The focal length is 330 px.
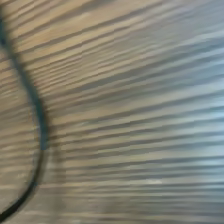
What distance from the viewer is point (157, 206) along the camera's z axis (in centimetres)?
12.7

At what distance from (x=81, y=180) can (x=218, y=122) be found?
6.0 centimetres

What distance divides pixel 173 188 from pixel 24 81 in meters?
0.088

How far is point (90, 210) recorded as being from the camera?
5.55 inches

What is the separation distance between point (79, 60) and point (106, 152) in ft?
0.140

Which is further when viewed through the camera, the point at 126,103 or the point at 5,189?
the point at 5,189

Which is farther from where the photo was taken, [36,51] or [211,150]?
[36,51]

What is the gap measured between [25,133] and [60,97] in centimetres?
2.8

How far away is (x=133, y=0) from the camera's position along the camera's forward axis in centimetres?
13.7

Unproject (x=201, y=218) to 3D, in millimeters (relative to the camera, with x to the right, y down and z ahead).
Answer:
(30, 37, 120)

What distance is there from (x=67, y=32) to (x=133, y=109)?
49 mm

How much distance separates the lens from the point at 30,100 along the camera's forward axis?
16.1 cm

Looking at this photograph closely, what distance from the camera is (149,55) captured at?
0.132 meters

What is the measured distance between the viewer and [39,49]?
6.29 inches

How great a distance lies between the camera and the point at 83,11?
0.148m

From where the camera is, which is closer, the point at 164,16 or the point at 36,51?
the point at 164,16

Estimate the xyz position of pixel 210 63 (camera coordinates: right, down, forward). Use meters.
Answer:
(0.032, -0.016, 0.122)

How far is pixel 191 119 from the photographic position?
12.4 centimetres

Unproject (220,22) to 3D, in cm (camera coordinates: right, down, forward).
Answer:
(3.4, -2.9, 12.1)

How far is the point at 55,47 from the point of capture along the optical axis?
0.509 feet

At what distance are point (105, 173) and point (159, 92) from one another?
0.129ft
